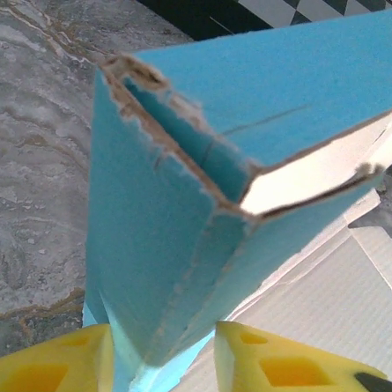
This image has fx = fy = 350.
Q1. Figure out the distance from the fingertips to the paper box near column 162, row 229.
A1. 5.3 centimetres

